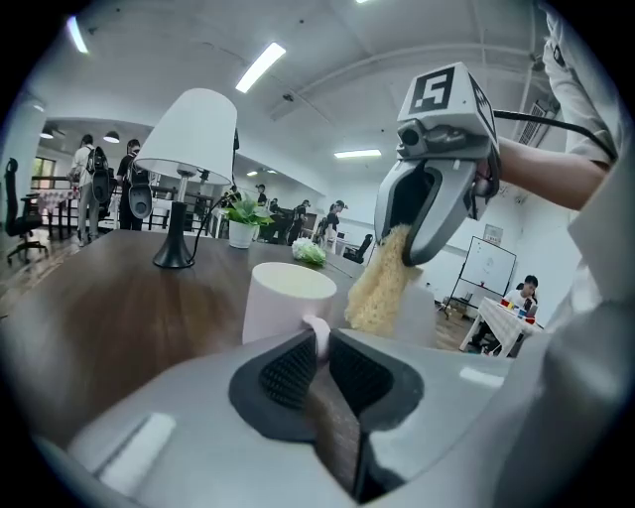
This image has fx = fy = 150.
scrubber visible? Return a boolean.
True

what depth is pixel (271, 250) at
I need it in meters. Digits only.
0.642

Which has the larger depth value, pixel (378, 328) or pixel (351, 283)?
pixel (351, 283)

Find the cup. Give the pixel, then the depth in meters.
(289, 298), 0.113 m

